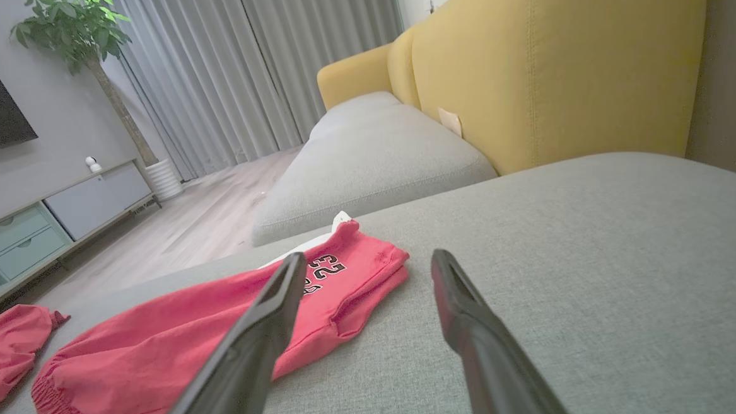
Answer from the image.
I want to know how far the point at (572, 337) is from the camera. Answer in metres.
That's 0.19 m.
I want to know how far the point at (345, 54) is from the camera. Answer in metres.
That's 3.57 m.
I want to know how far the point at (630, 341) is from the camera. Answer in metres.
That's 0.17 m.
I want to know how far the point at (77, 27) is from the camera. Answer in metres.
That's 2.59 m.
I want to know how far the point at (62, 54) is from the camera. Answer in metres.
That's 2.61 m.
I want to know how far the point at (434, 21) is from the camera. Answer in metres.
That's 1.05 m.
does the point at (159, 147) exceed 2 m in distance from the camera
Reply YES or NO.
YES
